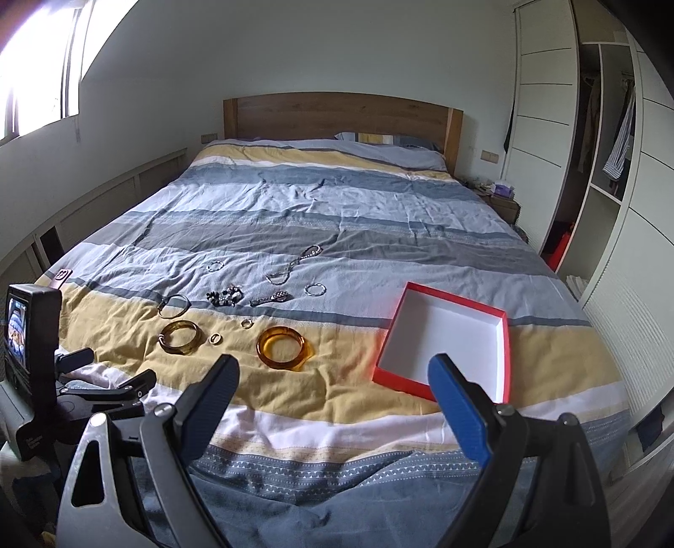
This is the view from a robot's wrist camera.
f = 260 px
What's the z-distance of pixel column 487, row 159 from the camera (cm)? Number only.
169.8
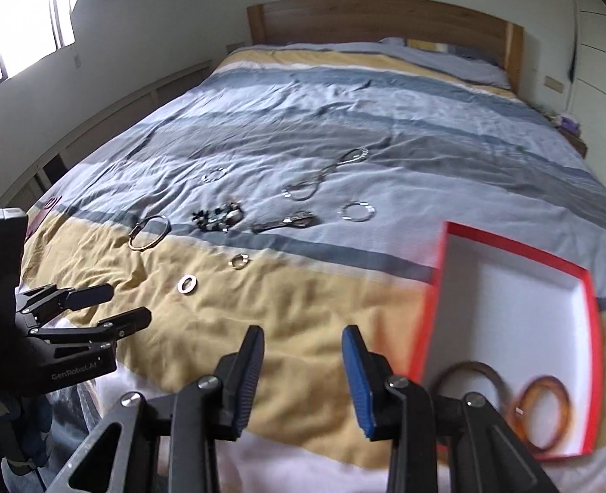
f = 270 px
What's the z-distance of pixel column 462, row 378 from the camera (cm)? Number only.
17.1
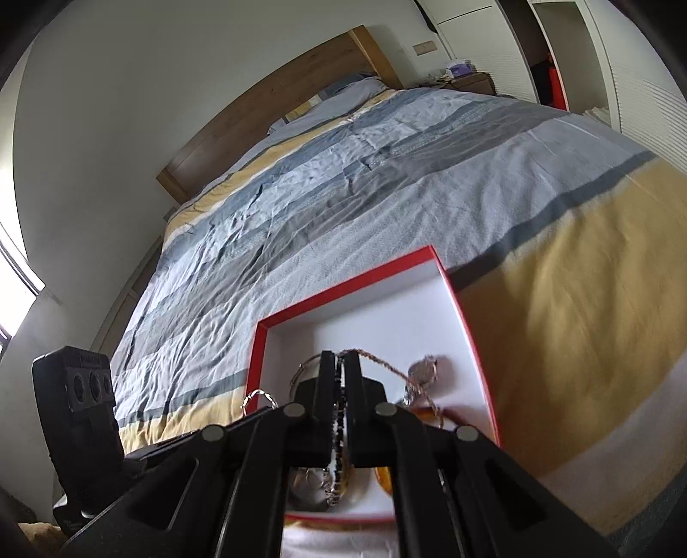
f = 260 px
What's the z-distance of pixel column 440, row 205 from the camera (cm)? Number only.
29.6
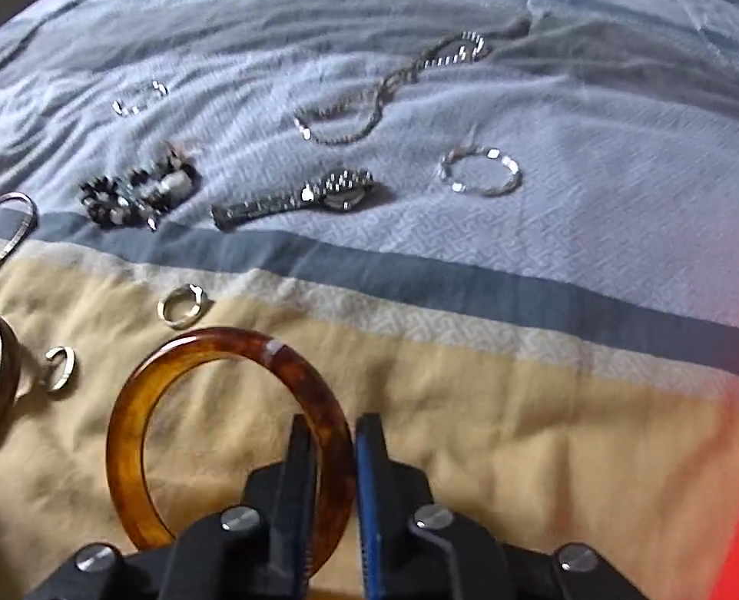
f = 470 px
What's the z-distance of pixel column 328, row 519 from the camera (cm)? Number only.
10.8
